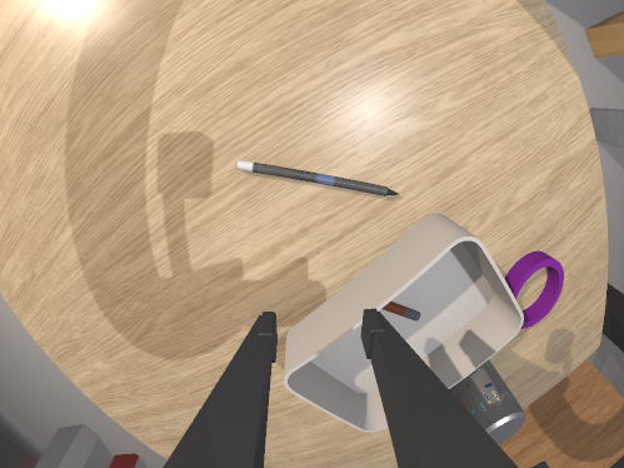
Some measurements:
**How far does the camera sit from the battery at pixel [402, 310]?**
The depth is 11.1 inches.

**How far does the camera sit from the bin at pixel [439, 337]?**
The depth is 12.2 inches.

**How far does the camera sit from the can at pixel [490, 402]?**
The depth is 9.3 inches.

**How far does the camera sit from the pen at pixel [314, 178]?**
The depth is 9.4 inches.

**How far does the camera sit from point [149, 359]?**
The depth is 12.4 inches.

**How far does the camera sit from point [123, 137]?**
The depth is 8.9 inches.

